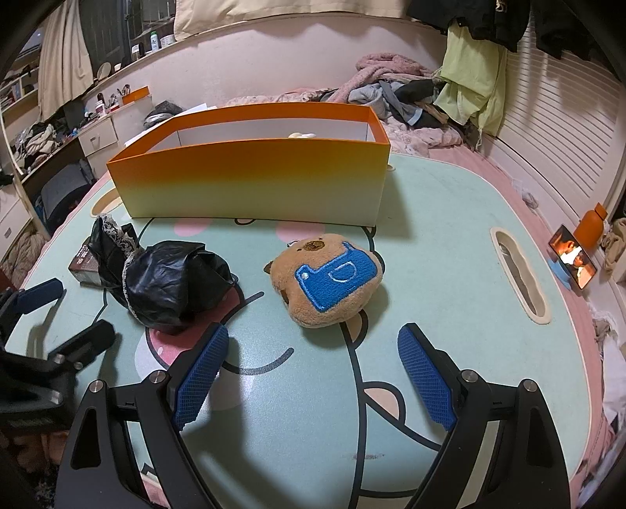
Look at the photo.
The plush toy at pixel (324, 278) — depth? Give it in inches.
It's roughly 4.3 in from the lens.
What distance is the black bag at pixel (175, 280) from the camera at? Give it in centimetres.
Looks like 10.0 cm.
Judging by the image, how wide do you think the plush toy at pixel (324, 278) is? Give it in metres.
Looks like 0.050 m.
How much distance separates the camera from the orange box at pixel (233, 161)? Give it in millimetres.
Depth: 149 mm.
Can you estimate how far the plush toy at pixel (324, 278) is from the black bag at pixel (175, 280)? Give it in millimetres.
71 mm
